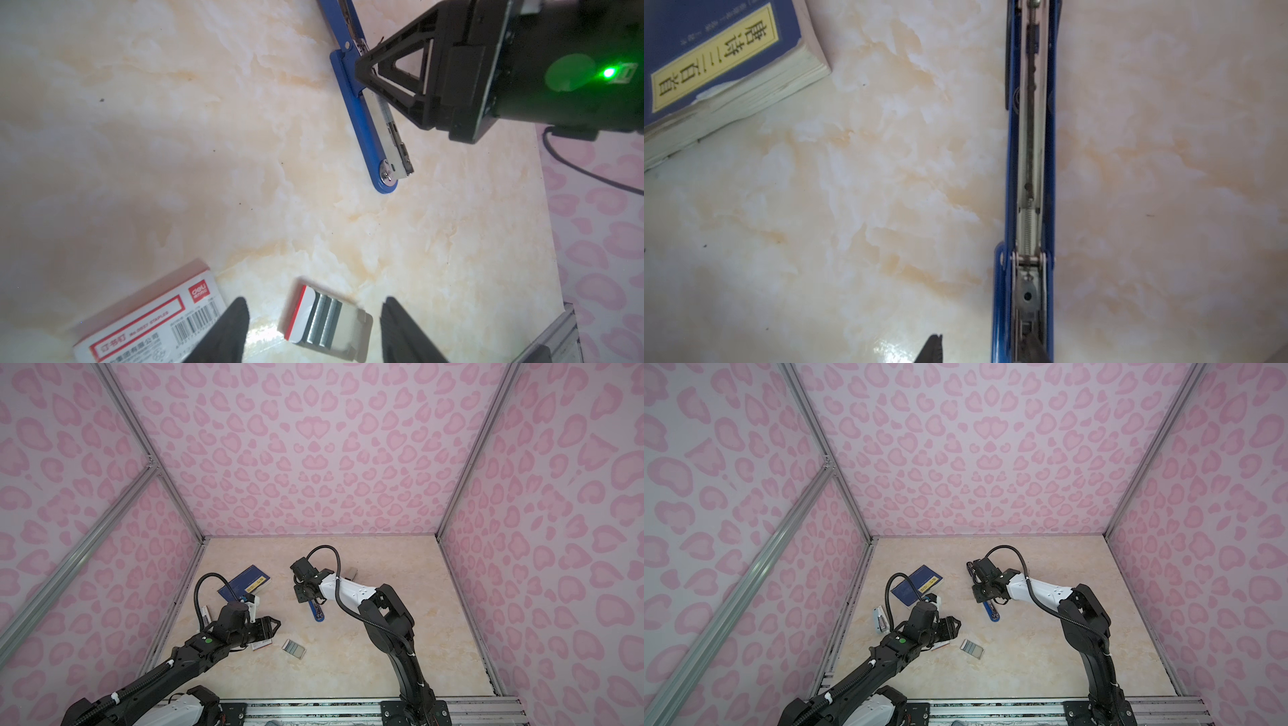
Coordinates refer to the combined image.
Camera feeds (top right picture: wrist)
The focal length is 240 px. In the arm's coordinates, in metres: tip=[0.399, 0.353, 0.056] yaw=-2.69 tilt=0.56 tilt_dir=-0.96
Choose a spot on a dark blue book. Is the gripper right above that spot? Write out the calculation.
Dark blue book: pixel (717, 55)
Where the gripper would land: (985, 311)
Error right in the image ≈ -0.162 m
Error up in the image ≈ 0.144 m
Image right, in the arm's axes = (cos(yaw), sin(yaw)) = (cos(-2.69), sin(-2.69)) = (-0.900, -0.436)
Image up, in the arm's axes = (-sin(yaw), cos(yaw)) = (0.436, -0.900)
Move = error right · image right + error up · image up = -0.162 · (-0.900, -0.436) + 0.144 · (0.436, -0.900) = (0.209, -0.059) m
New position = tip + move = (0.399, 0.353) + (0.209, -0.059) = (0.608, 0.294) m
Length of the move = √(0.209² + (-0.059)²) = 0.217 m
Lined up (within 0.02 m)? 0.217 ≥ 0.02, so no
